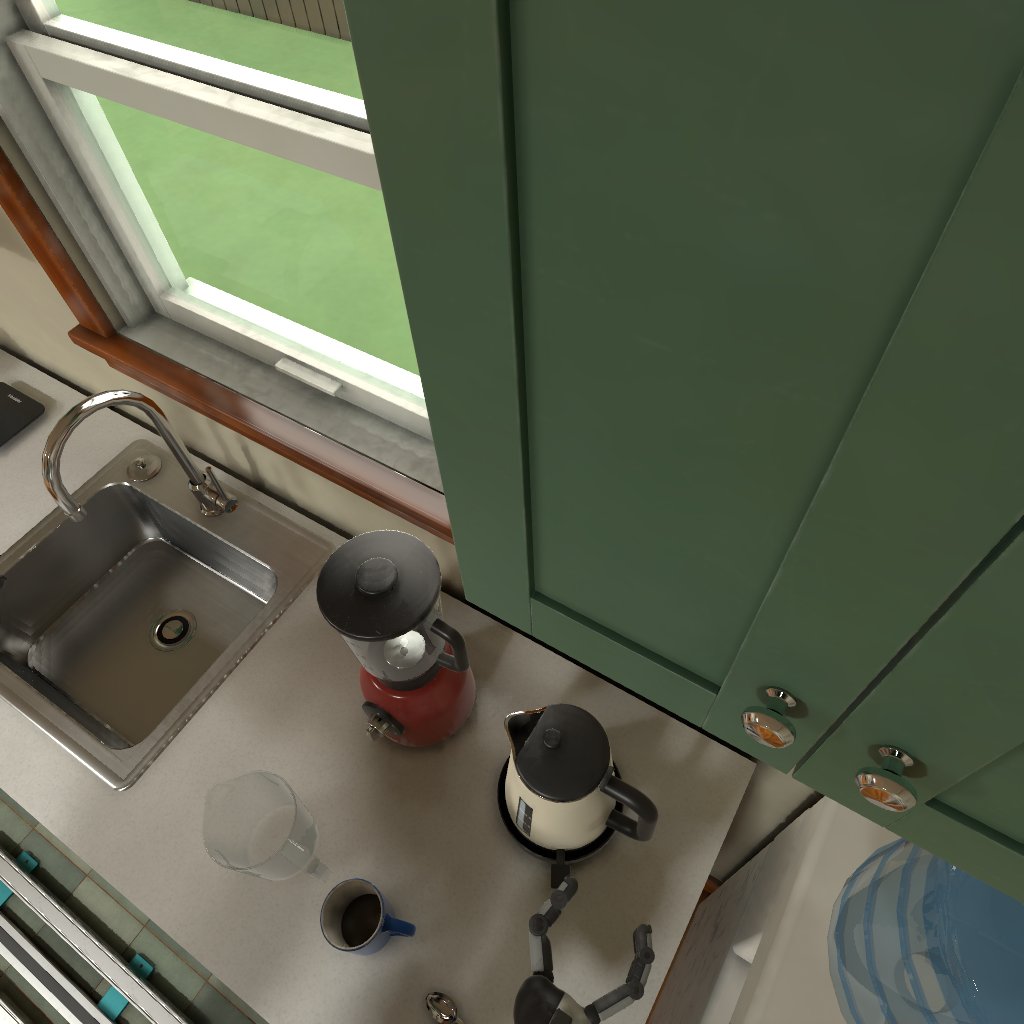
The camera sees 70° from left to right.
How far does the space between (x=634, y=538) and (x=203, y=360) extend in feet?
3.266

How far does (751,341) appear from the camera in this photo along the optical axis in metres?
0.298

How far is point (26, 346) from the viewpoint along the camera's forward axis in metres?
1.625

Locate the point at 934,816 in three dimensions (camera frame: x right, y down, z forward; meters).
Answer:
(0.278, 0.200, 0.484)

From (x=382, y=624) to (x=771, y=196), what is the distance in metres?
0.673

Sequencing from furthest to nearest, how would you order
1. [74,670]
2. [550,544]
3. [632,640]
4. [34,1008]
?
1. [34,1008]
2. [74,670]
3. [632,640]
4. [550,544]

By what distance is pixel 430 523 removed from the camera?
102.1 centimetres

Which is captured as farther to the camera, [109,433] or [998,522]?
[109,433]

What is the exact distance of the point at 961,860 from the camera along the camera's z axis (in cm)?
50.8

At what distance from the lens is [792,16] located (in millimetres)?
209

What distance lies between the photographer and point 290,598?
127.8cm

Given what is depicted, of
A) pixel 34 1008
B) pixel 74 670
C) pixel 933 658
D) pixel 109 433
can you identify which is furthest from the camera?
pixel 34 1008

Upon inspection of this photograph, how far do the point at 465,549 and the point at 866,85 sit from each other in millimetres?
423

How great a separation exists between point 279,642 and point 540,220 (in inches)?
41.86

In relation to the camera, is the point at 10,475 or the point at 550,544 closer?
the point at 550,544

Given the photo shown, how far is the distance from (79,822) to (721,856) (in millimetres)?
1221

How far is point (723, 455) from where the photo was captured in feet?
1.165

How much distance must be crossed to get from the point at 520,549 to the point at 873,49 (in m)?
0.372

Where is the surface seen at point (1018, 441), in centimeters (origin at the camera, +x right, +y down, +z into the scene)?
(17.7, -2.5, 25.7)

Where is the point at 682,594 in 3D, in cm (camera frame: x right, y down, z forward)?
(10.8, 5.2, 46.8)

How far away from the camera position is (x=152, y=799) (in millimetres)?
1096

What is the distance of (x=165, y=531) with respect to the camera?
1534 millimetres

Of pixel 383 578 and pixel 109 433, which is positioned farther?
pixel 109 433
